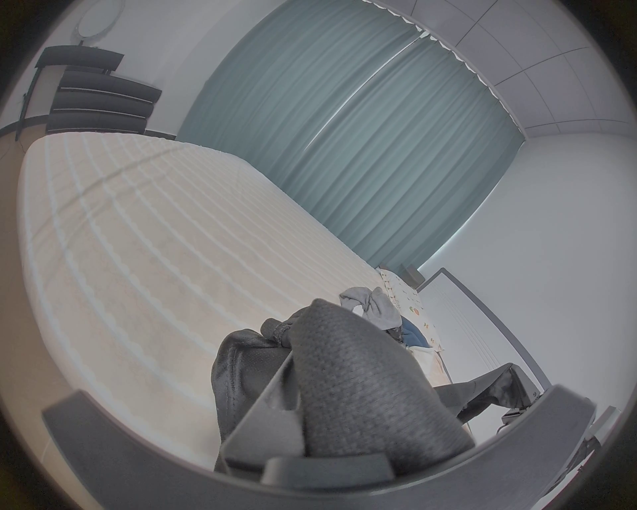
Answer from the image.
pixel <378, 165> depth (metres):
1.44
farther item, pixel <275, 189> vs pixel <291, 214>:
pixel <275, 189>
lens-to-pixel <467, 256> distance (metres):
1.20
pixel <248, 155> distance from lens (metres):
1.55
